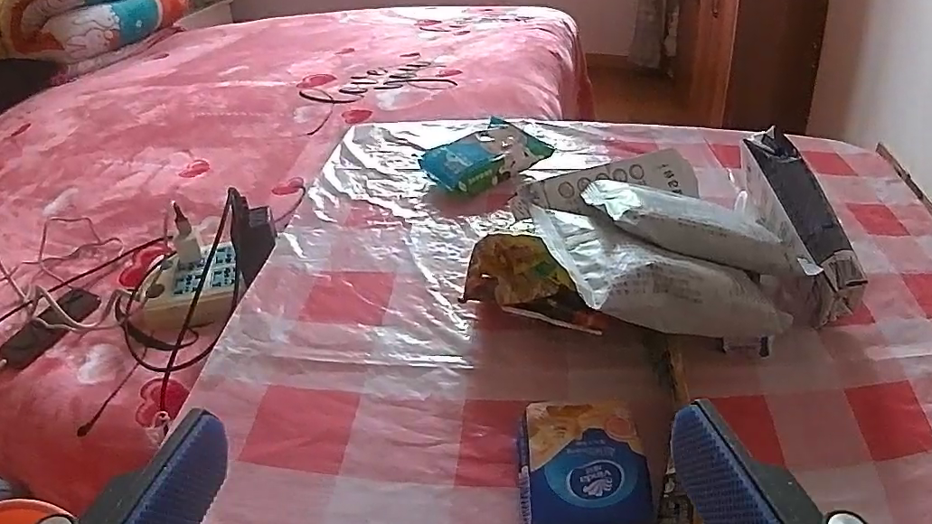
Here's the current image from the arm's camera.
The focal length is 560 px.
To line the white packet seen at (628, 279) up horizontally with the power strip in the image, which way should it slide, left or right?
Left.
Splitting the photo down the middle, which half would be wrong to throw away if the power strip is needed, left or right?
Left.
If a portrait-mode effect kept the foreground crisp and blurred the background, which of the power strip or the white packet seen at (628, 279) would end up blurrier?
The power strip.
